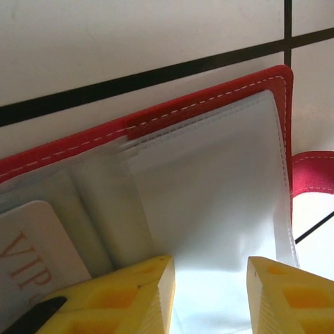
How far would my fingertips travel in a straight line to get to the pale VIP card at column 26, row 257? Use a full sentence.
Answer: The straight-line distance between the gripper tips and the pale VIP card at column 26, row 257 is 5.5 centimetres.
